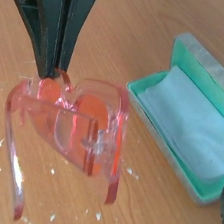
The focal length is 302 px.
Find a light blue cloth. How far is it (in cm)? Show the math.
Pixel: (194, 116)
Edge pixels: (170, 147), (216, 109)
Size in pixels = sqrt((216 - 170)**2 + (147 - 109)**2) = 60 px
Actual size ~ 6.7 cm
Distance from the camera = focal length * actual size / size in pixels = 302 * 6.7 / 60 = 33.7 cm
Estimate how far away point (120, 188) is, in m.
0.319
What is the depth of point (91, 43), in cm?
45.7
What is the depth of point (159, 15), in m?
0.490
